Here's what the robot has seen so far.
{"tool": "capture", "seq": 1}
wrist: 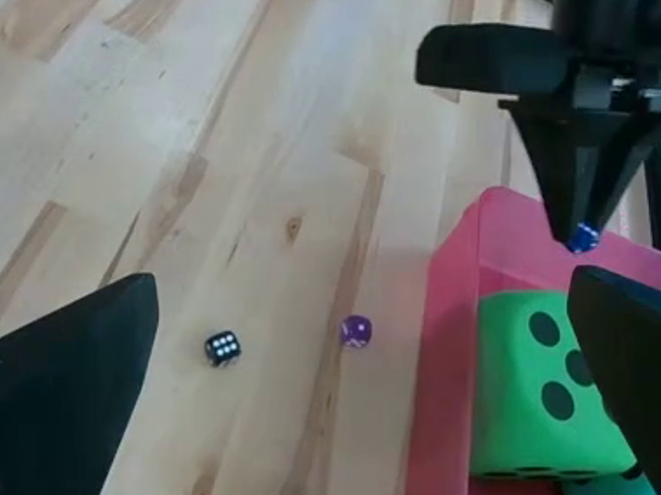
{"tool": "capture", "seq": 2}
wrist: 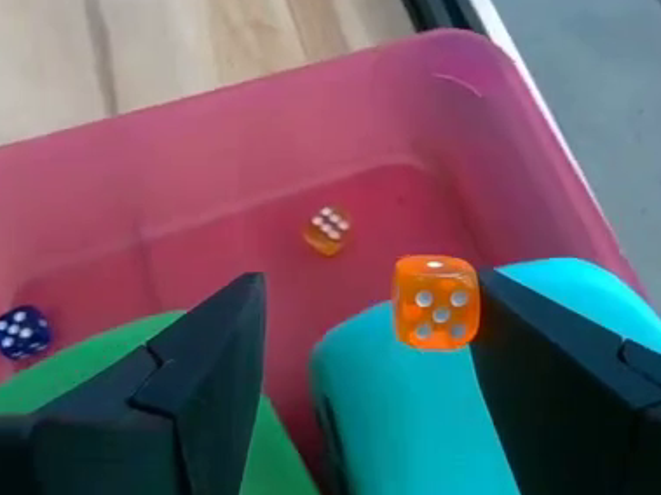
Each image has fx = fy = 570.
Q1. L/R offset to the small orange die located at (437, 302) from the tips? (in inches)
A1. right 0.4 in

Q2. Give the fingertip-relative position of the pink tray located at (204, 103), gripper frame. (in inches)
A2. left 1.7 in, up 1.1 in, forward 2.5 in

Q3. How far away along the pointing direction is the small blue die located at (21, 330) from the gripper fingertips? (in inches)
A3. around 2.4 in

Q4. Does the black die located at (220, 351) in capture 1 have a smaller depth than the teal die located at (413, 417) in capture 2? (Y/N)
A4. N

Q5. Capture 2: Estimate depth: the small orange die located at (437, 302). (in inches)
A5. around 3.9 in

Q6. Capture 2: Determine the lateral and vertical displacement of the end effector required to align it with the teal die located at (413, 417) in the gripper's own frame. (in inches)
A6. right 0.3 in, down 0.9 in

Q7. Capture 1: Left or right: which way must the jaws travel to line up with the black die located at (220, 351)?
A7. left

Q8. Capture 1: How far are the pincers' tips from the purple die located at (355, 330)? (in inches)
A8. around 8.1 in

